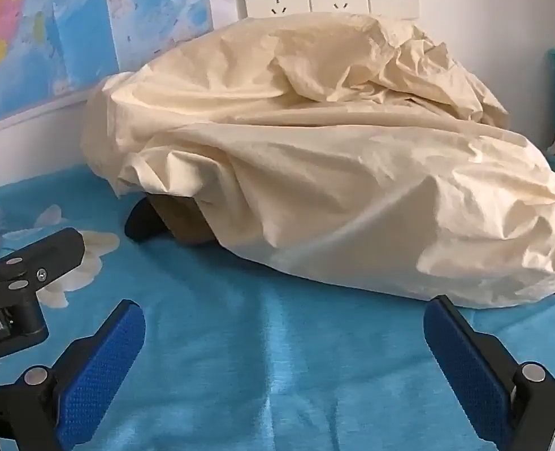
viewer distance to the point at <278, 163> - 0.25 metres
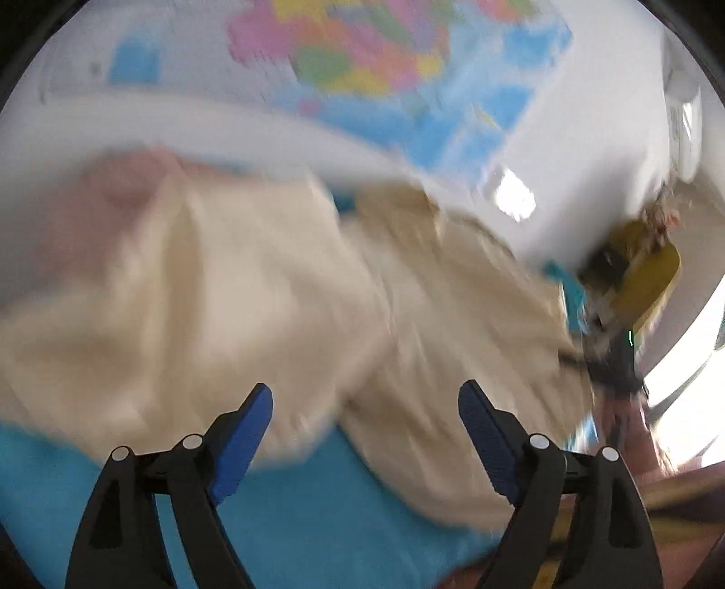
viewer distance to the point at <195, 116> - 0.27 metres
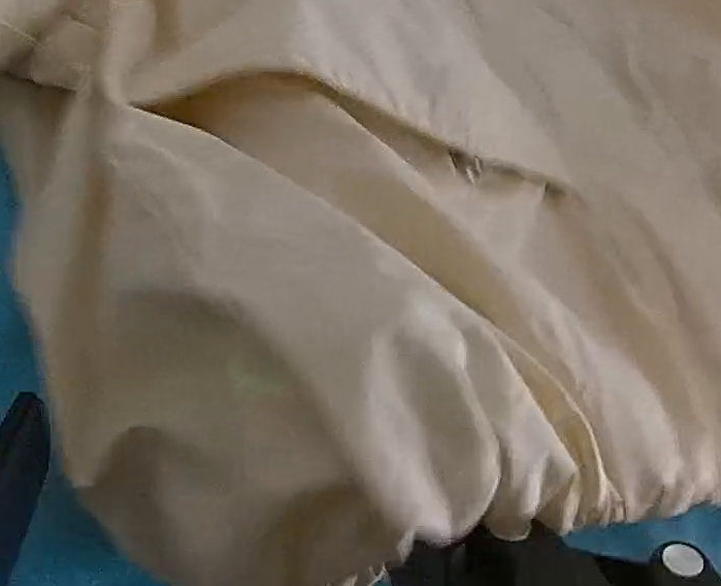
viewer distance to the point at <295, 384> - 0.08 metres
